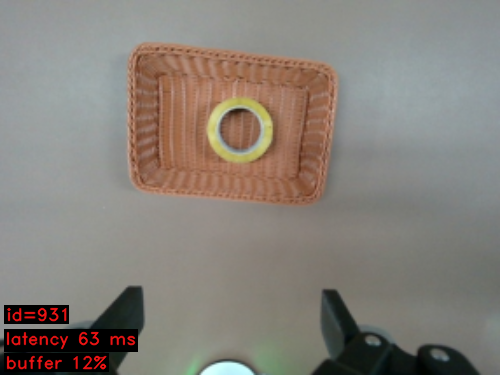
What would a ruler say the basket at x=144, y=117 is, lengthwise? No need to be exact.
Around 348 millimeters, longest side.

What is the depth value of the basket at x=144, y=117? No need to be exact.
Looks like 530 millimeters.

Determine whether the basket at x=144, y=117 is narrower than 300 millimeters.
yes

